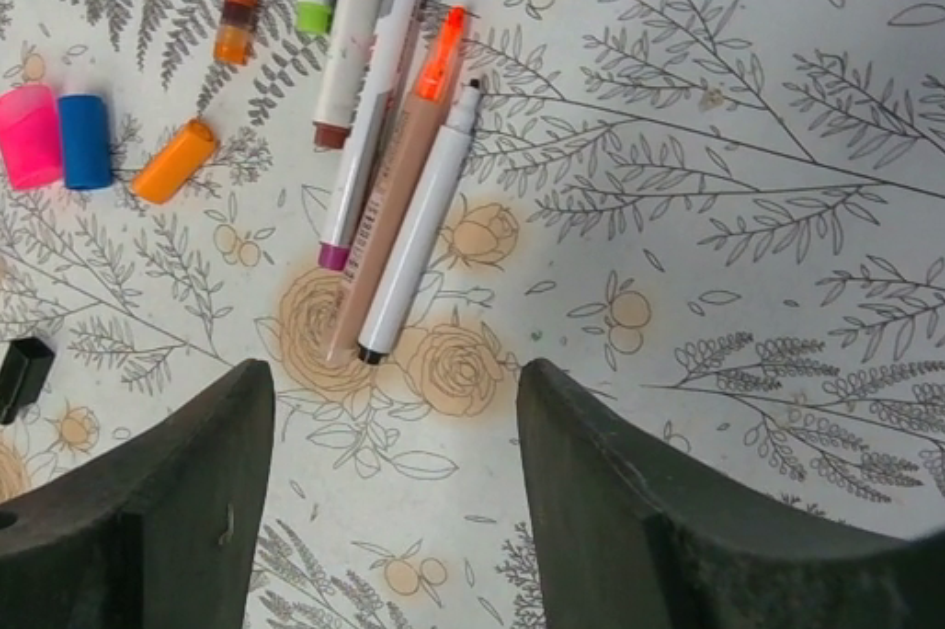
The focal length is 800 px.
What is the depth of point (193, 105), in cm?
26.0
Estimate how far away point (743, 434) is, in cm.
19.7
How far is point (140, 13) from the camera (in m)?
0.27
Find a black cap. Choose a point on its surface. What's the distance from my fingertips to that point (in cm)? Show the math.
Where the fingertips would meet: pixel (393, 377), depth ≈ 14.9 cm
Black cap: pixel (30, 357), depth ≈ 28.8 cm
Forward = object depth − fingertip depth = 28.8 − 14.9 = 13.9 cm
Right of the fingertips ≈ -13.3 cm
Down from the fingertips ≈ 1.0 cm
Total distance = √(forward² + right² + down²) = √(13.9² + (-13.3)² + 1.0²) = 19.3 cm
